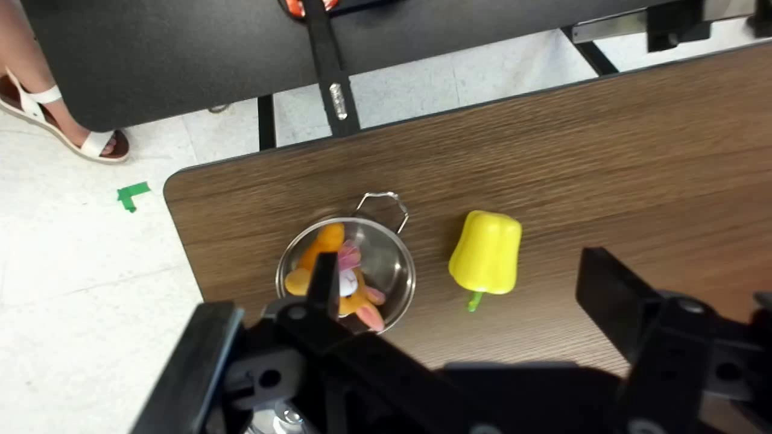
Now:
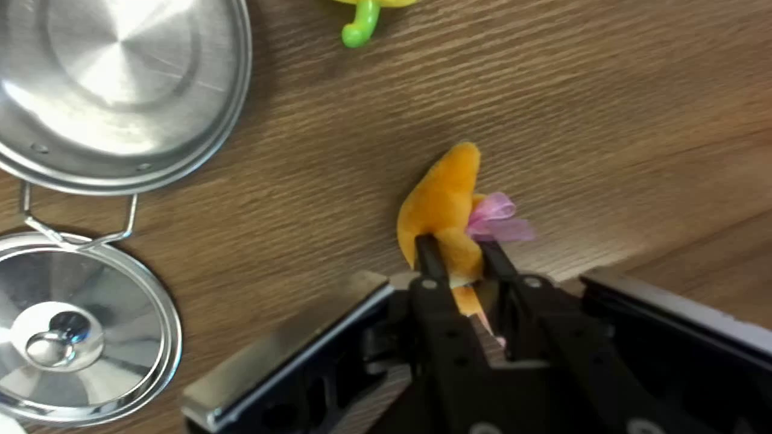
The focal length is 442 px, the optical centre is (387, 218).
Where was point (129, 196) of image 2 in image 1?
hidden
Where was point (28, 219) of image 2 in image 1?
hidden
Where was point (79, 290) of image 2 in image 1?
hidden
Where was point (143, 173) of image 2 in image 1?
hidden
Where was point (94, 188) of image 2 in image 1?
hidden
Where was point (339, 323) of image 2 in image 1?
on the gripper
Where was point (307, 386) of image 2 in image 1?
on the gripper
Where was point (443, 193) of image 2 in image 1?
hidden
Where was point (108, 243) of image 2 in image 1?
hidden
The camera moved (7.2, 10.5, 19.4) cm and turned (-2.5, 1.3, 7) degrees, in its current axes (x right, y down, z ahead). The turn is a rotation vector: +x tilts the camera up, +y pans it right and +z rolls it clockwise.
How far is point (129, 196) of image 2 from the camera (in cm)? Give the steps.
Same point in image 1: hidden, so can't triangulate
Depth ≈ 17.8 cm
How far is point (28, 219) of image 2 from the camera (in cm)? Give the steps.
Same point in image 1: hidden, so can't triangulate
Depth ≈ 17.4 cm
